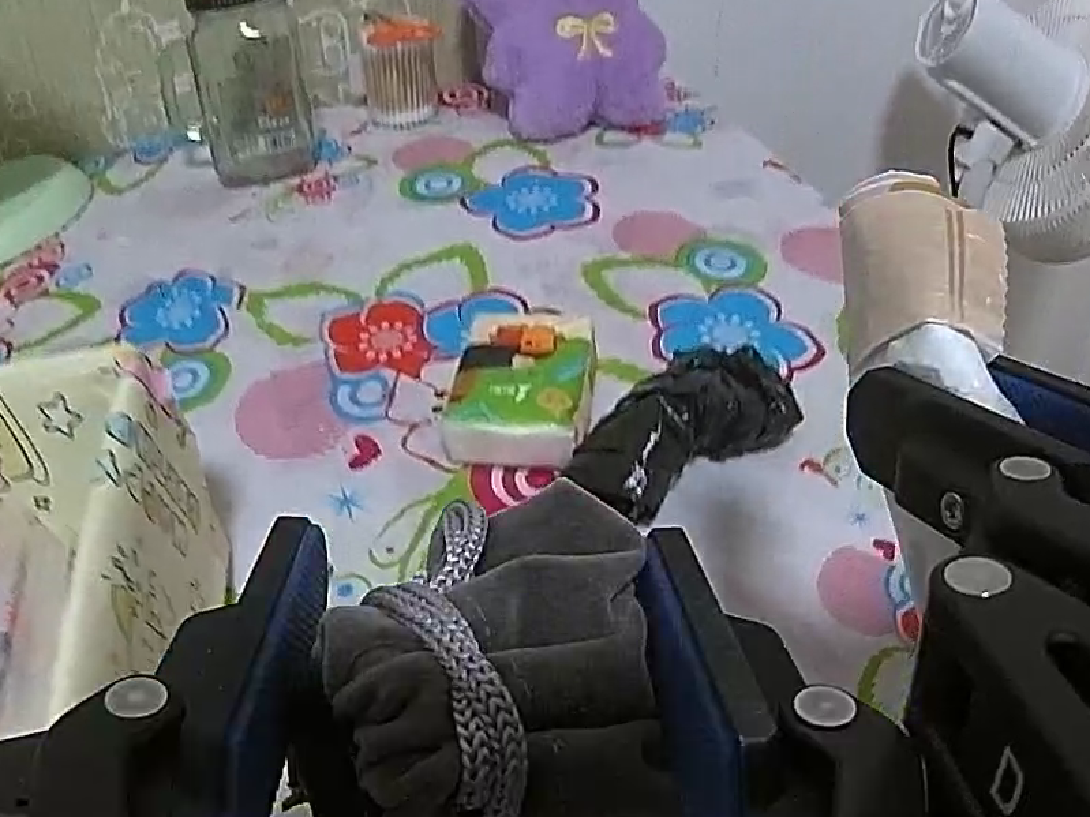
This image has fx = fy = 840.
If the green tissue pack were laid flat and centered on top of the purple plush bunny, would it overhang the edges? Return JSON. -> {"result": "no"}
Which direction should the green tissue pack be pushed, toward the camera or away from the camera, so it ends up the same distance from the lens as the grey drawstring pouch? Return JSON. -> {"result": "toward the camera"}
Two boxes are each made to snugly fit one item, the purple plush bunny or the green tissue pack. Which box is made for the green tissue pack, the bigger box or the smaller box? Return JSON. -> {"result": "the smaller box"}
